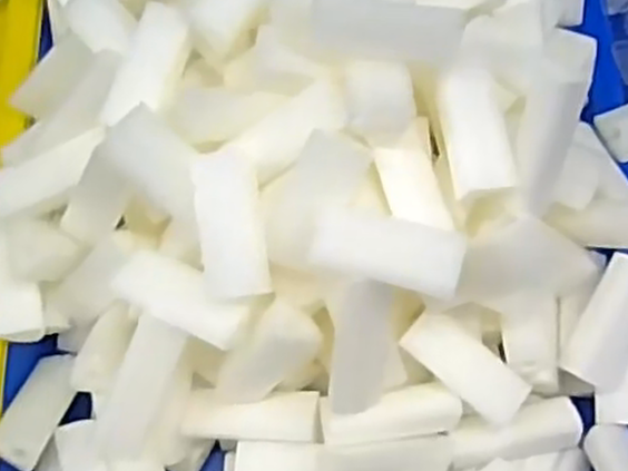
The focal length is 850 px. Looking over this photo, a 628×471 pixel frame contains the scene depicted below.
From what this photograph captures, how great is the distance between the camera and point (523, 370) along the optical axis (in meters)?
0.286

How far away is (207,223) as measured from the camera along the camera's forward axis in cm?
26.9

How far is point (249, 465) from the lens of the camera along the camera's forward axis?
28.9 cm

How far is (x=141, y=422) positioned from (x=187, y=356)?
0.124 ft

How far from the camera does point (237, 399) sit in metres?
0.289

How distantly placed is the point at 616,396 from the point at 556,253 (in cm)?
5.8

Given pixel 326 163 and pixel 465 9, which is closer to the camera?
pixel 326 163

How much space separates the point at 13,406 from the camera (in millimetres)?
304

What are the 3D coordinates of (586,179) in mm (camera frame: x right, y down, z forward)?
(96, -20, 295)

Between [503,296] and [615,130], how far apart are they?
9.0 cm

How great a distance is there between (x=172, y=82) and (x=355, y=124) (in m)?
0.069

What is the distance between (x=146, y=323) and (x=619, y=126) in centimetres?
19.0

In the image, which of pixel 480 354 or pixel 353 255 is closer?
pixel 353 255

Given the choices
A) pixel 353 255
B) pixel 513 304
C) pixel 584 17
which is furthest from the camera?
pixel 584 17

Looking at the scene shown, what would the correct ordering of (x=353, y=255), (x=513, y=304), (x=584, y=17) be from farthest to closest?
(x=584, y=17) > (x=513, y=304) > (x=353, y=255)

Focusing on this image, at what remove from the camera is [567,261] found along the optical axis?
0.936 feet

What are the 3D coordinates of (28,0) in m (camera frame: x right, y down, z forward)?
(-0.119, -0.098, 0.366)

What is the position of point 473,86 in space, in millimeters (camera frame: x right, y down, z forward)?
(51, -47, 268)

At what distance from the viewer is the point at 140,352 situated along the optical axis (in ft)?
0.893

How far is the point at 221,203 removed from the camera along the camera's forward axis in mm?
270

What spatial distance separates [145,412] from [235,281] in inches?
2.03

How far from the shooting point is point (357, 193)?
269 millimetres

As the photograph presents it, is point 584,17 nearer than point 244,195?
No
